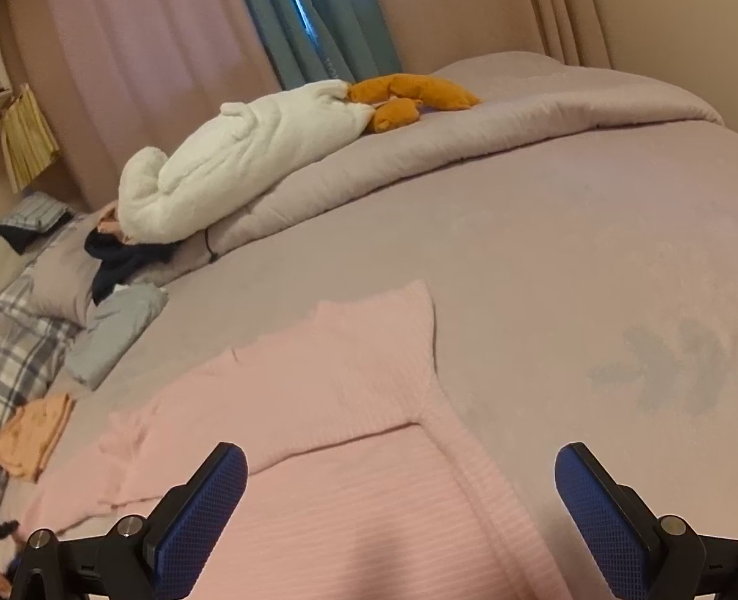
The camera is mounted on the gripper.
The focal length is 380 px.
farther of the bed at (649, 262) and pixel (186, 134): pixel (186, 134)
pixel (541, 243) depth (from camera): 36.0 centimeters
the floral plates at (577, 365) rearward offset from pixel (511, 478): not found
